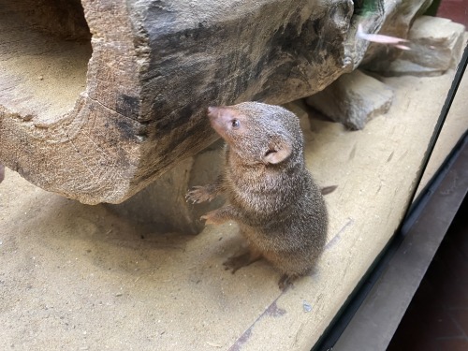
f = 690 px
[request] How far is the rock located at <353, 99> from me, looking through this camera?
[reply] Its depth is about 0.938 metres.
